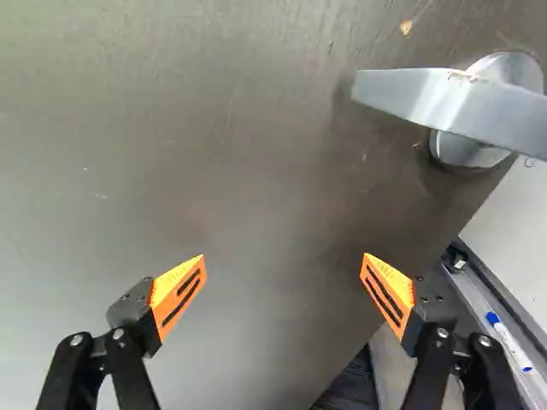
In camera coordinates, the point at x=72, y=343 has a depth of 3.8 inches.
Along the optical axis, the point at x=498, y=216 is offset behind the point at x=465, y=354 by 16.4 inches.
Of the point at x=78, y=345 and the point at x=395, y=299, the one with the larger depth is the point at x=395, y=299.
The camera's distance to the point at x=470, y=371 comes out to 3.9 inches.
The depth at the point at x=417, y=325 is 4.3 inches.
